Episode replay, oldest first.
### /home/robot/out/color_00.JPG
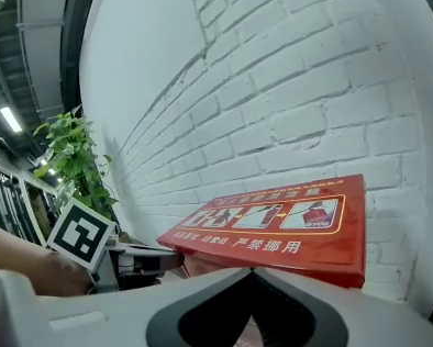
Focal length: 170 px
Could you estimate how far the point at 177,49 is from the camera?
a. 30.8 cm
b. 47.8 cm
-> b
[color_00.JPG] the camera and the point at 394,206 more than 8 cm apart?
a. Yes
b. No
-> a
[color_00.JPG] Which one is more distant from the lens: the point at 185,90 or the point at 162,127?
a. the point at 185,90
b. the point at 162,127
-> b
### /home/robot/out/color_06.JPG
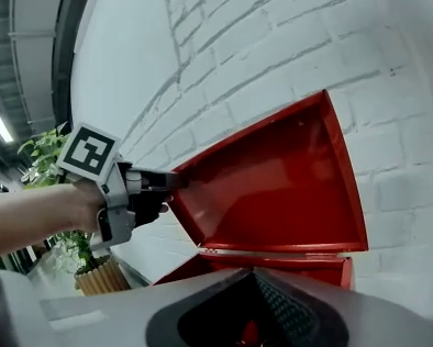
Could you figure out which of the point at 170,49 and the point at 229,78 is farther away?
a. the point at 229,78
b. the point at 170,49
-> b
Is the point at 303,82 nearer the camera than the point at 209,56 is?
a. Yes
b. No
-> a
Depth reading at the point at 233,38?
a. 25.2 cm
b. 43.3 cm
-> a
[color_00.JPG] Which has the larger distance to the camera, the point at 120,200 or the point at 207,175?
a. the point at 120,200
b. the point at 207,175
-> a
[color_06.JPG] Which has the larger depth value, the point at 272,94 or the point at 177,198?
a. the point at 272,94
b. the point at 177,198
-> b
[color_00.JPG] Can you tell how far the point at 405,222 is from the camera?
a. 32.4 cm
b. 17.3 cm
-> b
